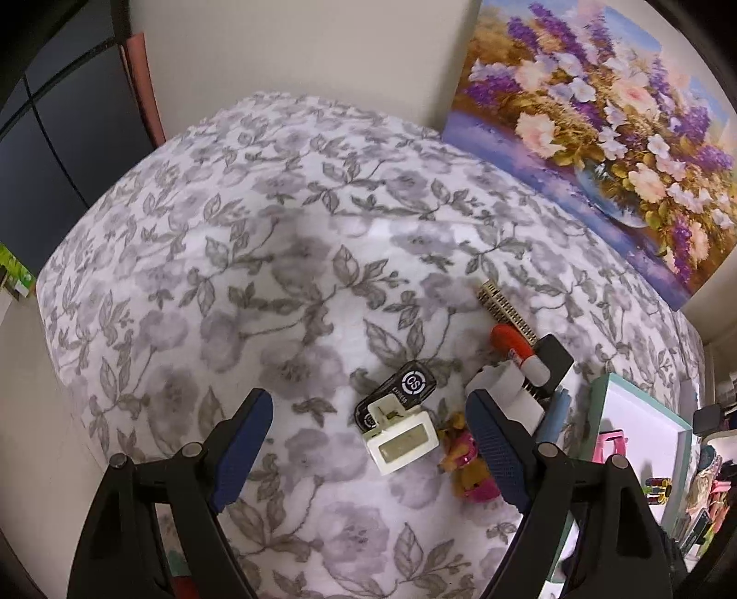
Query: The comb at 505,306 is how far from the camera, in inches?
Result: 10 inches
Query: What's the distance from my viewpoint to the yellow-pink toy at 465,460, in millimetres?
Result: 192 millimetres
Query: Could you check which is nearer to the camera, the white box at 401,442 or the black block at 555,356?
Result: the white box
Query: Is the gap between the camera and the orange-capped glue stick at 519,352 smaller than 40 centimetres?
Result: yes
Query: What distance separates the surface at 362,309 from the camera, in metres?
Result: 0.27 metres
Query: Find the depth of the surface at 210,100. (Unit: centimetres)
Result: 63 centimetres
